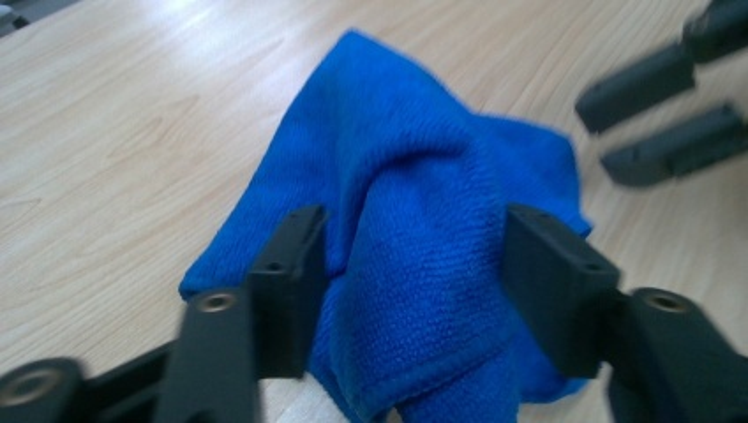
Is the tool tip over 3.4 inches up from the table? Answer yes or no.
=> No.
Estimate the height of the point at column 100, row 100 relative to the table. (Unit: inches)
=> The point at column 100, row 100 is 0.0 inches above the table.
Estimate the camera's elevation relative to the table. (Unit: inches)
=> The lens's height over the table is 5.9 inches.
